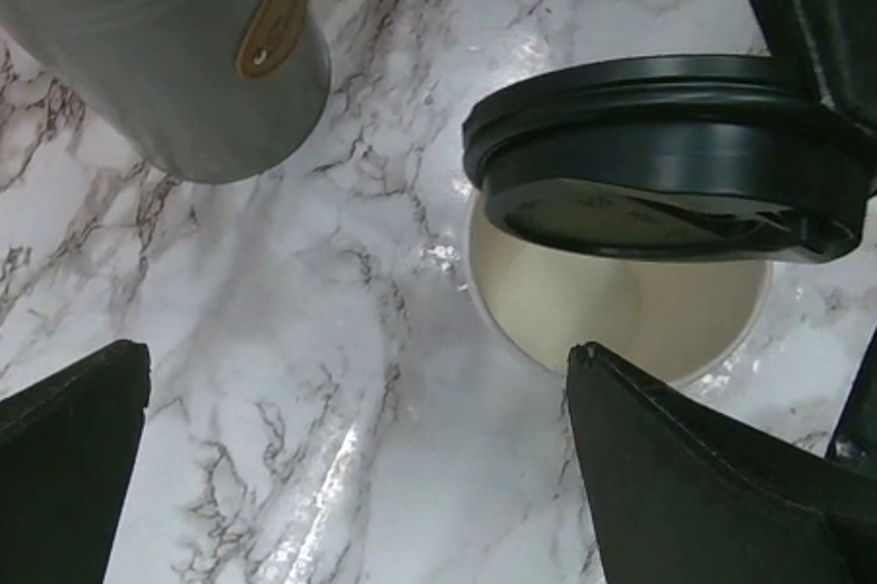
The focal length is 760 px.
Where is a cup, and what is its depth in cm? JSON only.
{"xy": [561, 317], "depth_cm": 32.6}
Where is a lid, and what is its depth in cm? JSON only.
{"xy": [695, 156], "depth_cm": 12.8}
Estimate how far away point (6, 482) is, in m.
0.096
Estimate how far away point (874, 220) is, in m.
0.323
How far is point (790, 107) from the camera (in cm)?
12.4
